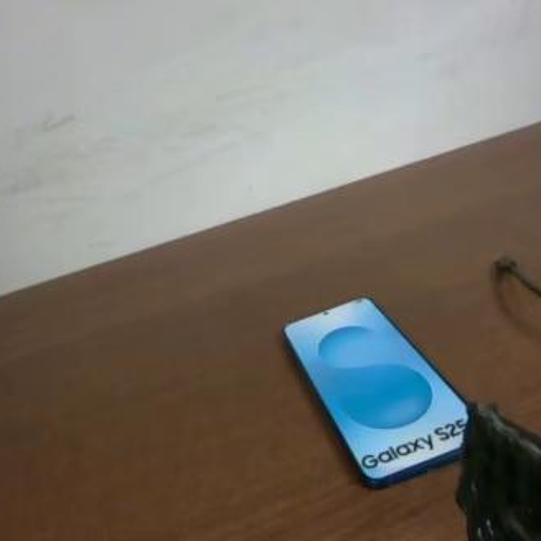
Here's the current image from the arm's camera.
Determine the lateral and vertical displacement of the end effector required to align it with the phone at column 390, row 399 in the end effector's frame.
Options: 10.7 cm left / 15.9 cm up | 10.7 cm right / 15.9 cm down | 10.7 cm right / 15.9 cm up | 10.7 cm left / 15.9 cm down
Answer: 10.7 cm right / 15.9 cm down
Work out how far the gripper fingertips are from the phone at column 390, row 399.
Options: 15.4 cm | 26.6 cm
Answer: 26.6 cm
